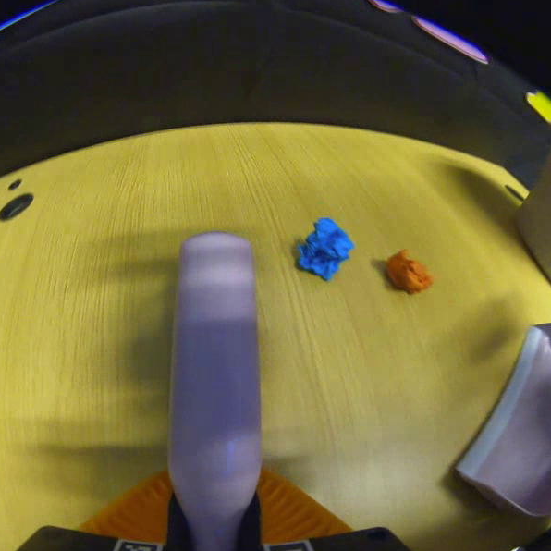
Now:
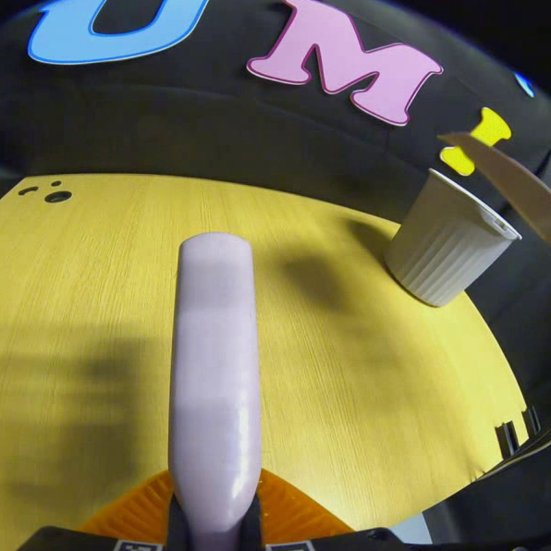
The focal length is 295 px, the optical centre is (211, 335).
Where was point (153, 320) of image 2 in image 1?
hidden
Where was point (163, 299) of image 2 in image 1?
hidden
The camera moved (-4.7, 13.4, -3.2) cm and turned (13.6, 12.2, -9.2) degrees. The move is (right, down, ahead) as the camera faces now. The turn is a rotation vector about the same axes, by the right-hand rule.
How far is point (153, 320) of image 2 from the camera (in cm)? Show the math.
Same point in image 1: hidden, so can't triangulate
Depth by eye ≈ 31.5 cm
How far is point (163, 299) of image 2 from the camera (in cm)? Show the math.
Same point in image 1: hidden, so can't triangulate
Depth by eye ≈ 33.5 cm
